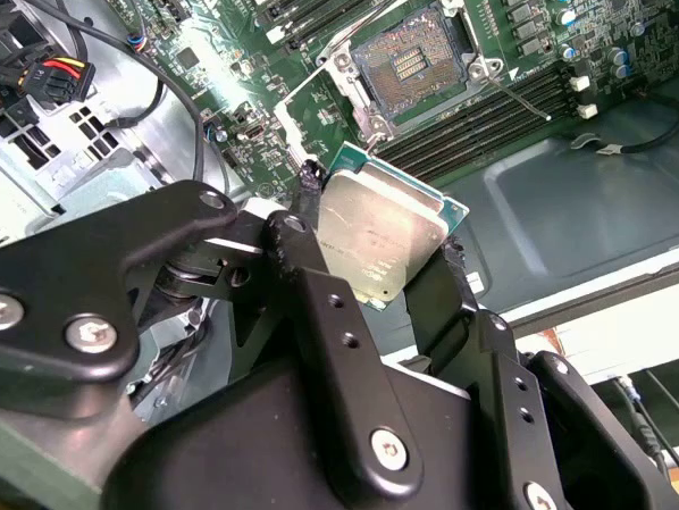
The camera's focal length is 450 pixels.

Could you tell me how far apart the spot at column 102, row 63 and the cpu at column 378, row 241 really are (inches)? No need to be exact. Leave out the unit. 10
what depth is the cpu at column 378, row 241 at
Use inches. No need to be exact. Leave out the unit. 6
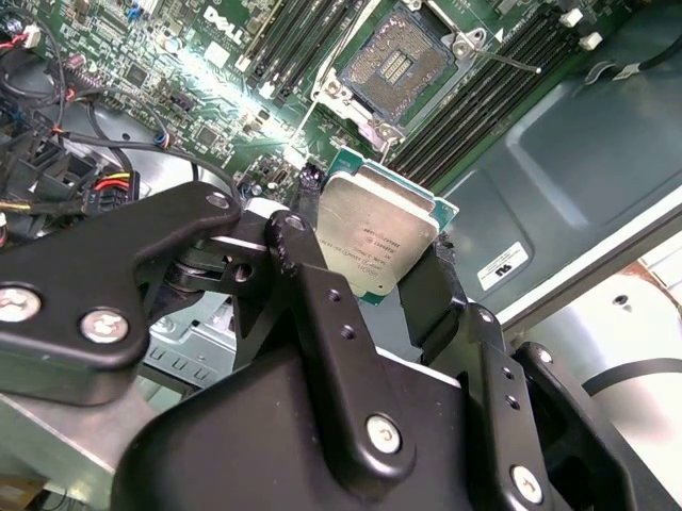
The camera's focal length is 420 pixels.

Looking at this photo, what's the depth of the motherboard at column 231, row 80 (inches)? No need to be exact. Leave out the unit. 11
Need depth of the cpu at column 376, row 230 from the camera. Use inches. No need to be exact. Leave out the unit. 6
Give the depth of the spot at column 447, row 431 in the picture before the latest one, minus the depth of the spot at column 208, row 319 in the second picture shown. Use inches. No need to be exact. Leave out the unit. -9
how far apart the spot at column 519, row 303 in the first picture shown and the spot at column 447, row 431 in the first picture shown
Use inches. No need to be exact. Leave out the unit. 6
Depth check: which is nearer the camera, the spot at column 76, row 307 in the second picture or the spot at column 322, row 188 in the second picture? spot at column 76, row 307 in the second picture
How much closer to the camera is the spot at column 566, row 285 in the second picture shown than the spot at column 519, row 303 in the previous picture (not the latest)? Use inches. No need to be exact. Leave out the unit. 1
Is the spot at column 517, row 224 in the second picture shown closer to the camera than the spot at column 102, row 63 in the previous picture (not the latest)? Yes.
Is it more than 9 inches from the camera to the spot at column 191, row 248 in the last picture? No.
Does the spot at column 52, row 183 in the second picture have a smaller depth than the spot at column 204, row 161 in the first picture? Yes.
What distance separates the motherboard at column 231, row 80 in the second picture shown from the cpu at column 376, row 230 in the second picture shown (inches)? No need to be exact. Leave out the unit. 8
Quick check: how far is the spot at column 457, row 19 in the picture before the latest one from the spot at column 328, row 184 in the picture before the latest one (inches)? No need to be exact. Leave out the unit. 7
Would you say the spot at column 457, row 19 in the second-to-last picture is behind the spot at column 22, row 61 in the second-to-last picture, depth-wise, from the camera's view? Yes.
